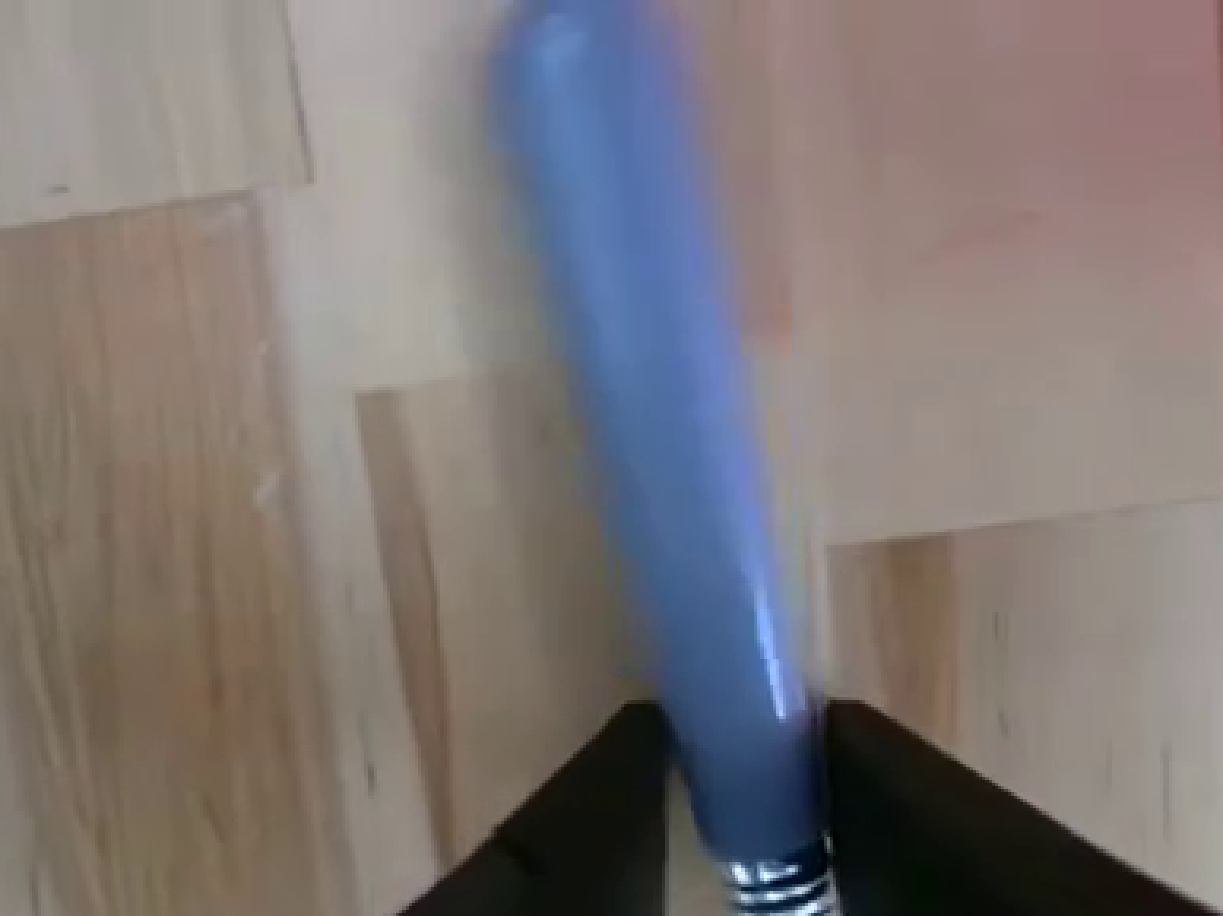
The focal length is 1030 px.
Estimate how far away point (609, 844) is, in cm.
7.2
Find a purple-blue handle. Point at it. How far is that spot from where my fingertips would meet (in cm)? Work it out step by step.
Where the fingertips would meet: pixel (760, 745), depth ≈ 10.9 cm
Purple-blue handle: pixel (594, 112), depth ≈ 8.8 cm
Forward = object depth - fingertip depth = 8.8 - 10.9 = -2.1 cm
Right of the fingertips ≈ -1.6 cm
Down from the fingertips ≈ -5.8 cm
Total distance = sqrt(forward^2 + right^2 + down^2) = sqrt((-2.1)^2 + (-1.6)^2 + (-5.8)^2) = 6.4 cm
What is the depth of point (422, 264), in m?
0.094
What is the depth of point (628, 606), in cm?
9.9
